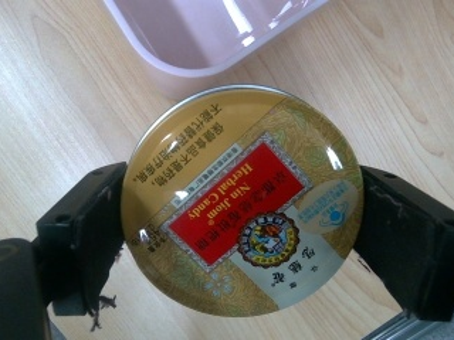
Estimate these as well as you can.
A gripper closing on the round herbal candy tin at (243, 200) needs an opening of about 0.065 m.
